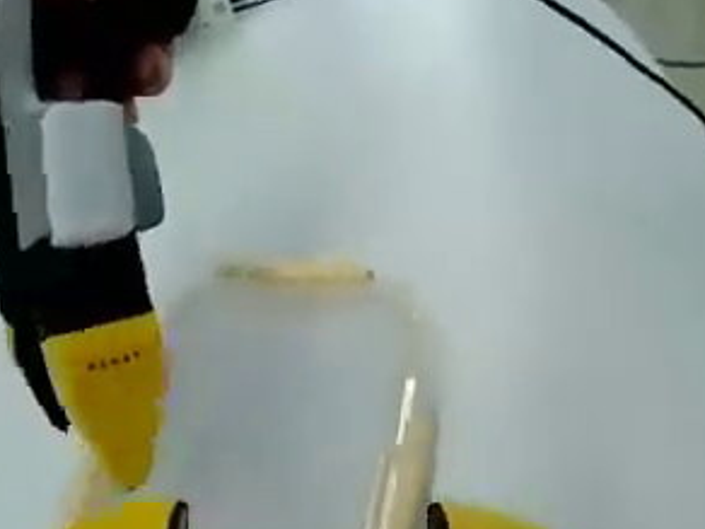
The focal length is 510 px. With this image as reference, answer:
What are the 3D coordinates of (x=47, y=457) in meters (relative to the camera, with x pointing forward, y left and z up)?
(0.242, 0.175, -0.112)

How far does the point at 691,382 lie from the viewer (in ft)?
0.653

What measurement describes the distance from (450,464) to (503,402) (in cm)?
3.8

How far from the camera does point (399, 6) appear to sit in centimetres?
53.1

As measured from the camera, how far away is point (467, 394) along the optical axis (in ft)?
0.740

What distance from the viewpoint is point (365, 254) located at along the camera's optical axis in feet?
0.970

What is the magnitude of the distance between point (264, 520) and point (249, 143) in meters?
0.292

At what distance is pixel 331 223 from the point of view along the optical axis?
318 mm

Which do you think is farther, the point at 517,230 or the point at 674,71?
the point at 674,71

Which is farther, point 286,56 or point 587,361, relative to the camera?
point 286,56

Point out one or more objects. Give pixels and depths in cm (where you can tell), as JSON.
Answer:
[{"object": "black cable", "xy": [558, 8]}, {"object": "clear plastic container", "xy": [281, 506]}, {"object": "wide white table", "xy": [510, 131], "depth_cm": 34.2}]

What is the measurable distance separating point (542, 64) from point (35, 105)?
404 mm

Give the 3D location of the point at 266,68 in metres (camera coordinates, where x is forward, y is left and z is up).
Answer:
(0.488, 0.085, 0.199)

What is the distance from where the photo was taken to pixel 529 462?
0.198 meters

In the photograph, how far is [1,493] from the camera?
229 mm

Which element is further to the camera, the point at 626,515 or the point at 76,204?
the point at 626,515

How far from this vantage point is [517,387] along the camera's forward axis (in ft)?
0.728

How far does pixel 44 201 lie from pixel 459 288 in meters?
0.210
